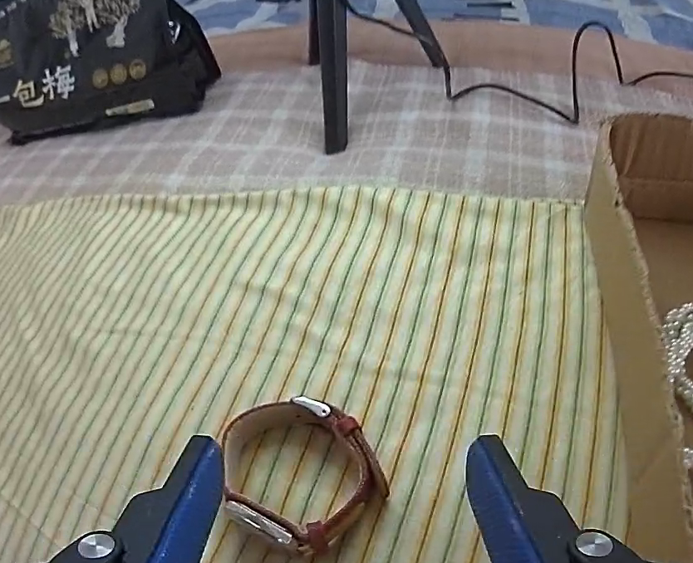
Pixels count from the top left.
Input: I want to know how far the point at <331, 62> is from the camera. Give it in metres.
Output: About 0.308 m.
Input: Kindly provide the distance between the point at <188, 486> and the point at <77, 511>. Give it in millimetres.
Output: Approximately 141 mm.
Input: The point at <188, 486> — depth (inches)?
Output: Estimated at 3.5 in.
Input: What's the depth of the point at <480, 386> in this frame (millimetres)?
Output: About 197 mm from the camera.
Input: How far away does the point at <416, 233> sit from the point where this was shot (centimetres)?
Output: Depth: 25.3 cm.
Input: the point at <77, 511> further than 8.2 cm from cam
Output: Yes
